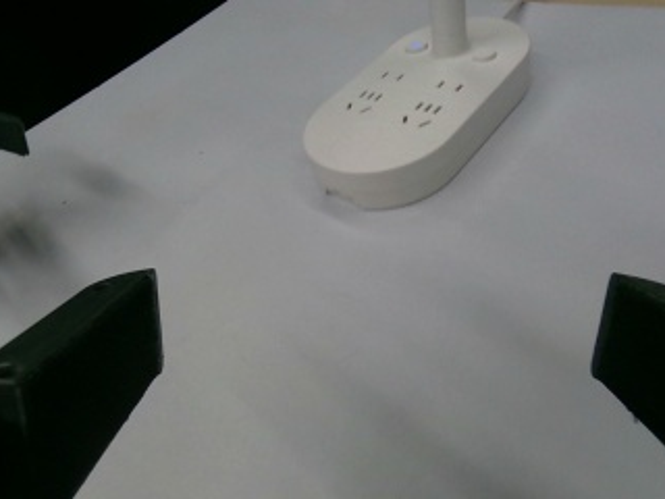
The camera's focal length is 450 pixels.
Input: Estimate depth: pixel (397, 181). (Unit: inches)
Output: about 9.7 in
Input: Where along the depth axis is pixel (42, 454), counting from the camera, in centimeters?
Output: about 6.0 cm
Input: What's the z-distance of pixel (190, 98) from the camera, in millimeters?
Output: about 433 mm
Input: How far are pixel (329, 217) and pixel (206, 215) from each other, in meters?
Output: about 0.091 m
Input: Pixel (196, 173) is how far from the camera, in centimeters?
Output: about 34.4 cm
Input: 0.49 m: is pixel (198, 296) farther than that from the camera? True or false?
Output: false
